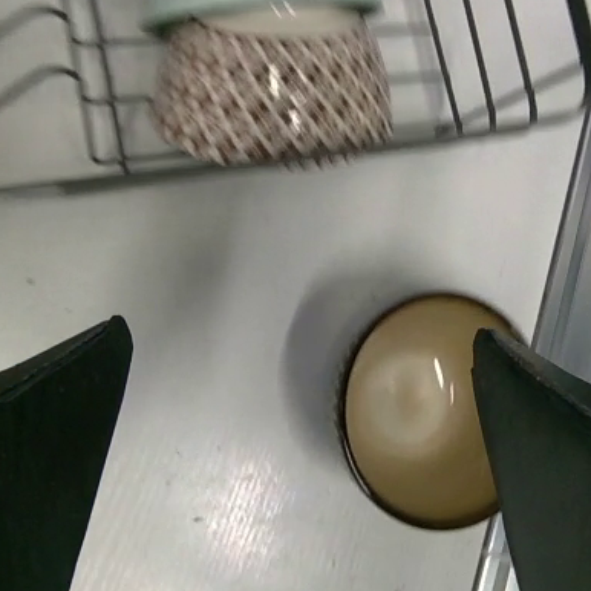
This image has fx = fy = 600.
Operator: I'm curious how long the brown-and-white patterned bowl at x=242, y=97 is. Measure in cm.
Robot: 10.0 centimeters
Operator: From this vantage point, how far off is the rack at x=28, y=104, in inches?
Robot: 11.8 inches
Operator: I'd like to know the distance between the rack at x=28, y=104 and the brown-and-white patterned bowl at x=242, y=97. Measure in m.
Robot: 0.134 meters
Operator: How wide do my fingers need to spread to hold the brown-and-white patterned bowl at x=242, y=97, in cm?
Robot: 4.9 centimeters
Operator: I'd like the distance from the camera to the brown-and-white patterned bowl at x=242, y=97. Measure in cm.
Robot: 23.4 centimeters
